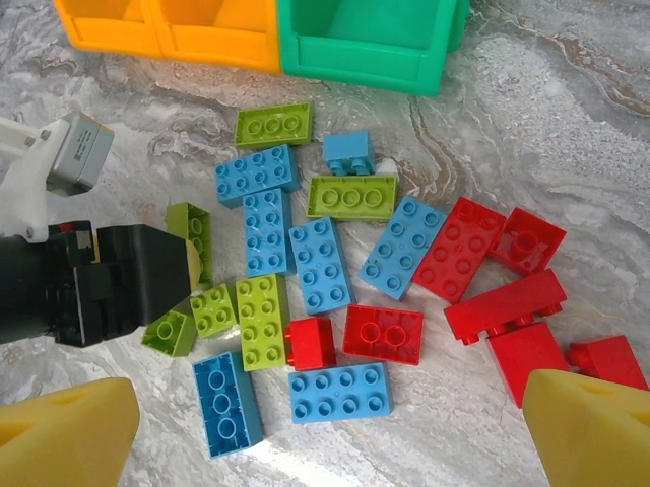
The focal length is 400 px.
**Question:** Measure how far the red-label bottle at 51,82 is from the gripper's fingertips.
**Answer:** red-label bottle not found

